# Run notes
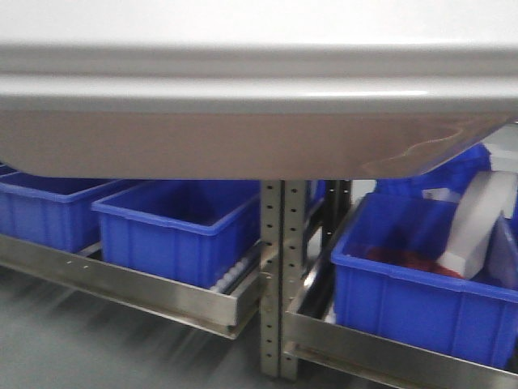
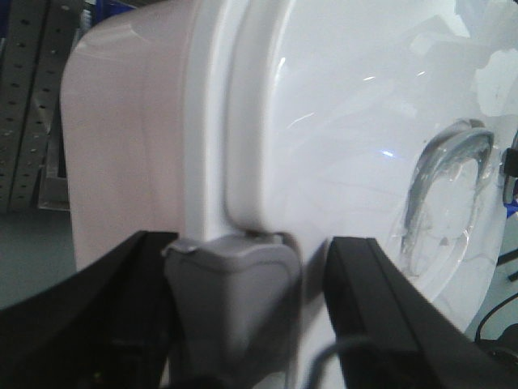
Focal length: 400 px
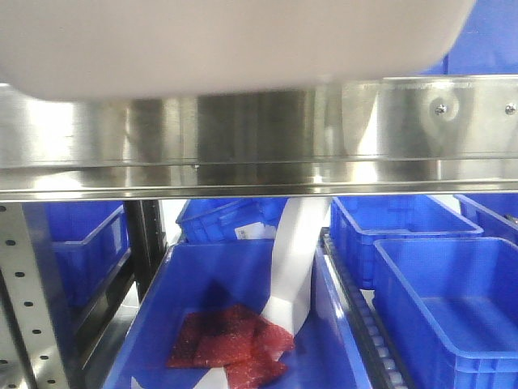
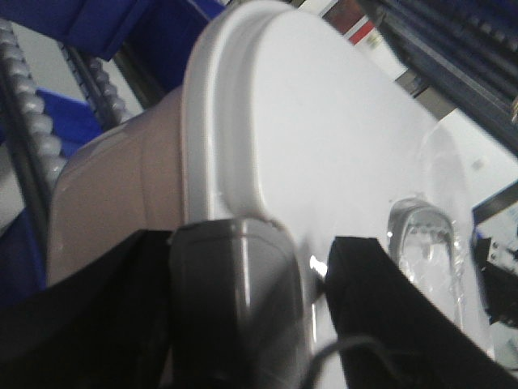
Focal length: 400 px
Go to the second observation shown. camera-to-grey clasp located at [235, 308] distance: 8.7 cm
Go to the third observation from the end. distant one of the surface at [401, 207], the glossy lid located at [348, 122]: The surface at [401, 207]
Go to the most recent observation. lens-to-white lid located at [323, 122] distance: 15.4 cm
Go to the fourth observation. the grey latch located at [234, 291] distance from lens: 9.4 cm
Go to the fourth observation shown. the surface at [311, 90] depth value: 15.3 cm
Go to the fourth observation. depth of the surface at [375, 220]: 16.4 cm
